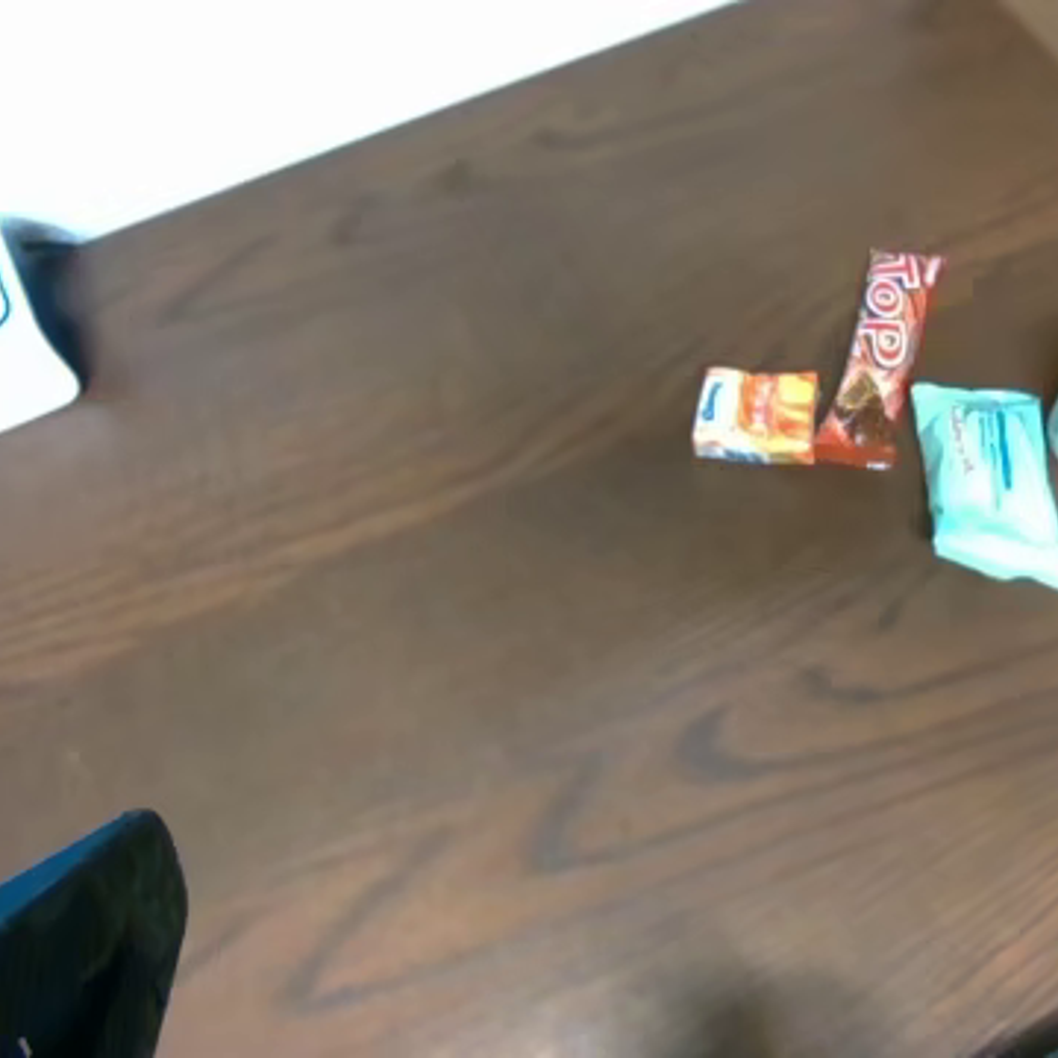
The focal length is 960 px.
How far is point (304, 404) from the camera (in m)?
0.632
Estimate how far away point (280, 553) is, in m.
0.584
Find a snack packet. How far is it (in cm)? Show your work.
Position in the image: (980, 424)
Edge pixels: (978, 392), (1007, 578)
Apparent size = sqrt((1007 - 978)^2 + (578 - 392)^2) = 188 px
Actual size ≈ 10.9 cm
Depth = focal length * actual size / apparent size = 960 * 10.9 / 188 = 55.7 cm
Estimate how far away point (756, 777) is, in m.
0.498
